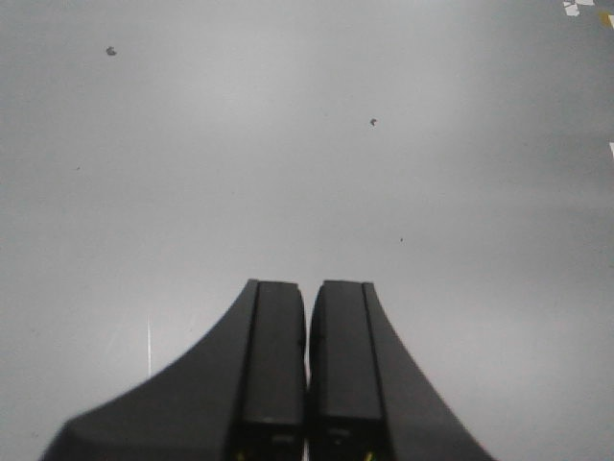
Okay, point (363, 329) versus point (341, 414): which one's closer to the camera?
Point (341, 414).
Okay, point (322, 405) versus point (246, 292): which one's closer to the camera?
Point (322, 405).
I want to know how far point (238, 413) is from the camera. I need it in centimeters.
6.6 centimeters.
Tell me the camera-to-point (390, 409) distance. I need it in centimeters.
6.8 centimeters.
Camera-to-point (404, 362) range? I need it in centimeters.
8.2 centimeters.
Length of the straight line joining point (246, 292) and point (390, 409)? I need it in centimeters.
4.5 centimeters.
